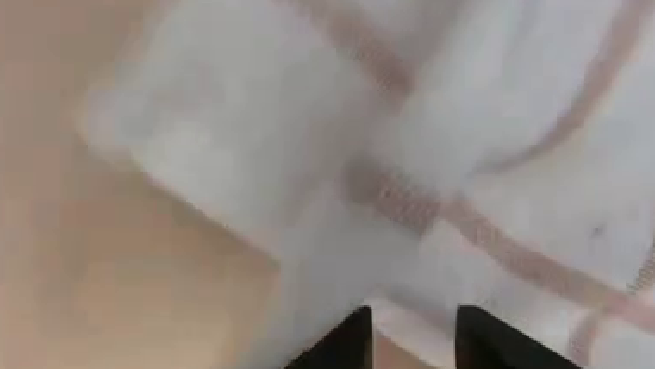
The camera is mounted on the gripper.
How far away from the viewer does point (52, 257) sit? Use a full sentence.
From the viewpoint of this photo, point (52, 257) is 14.1 centimeters away.

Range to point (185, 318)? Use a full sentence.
Point (185, 318) has a depth from the camera of 14.6 centimeters.

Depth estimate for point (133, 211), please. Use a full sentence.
Along the camera's viewing axis, point (133, 211) is 14.3 centimeters out.

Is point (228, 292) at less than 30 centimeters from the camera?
yes

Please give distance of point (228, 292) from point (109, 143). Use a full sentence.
Point (228, 292) and point (109, 143) are 4.7 centimeters apart.

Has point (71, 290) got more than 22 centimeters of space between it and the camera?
no

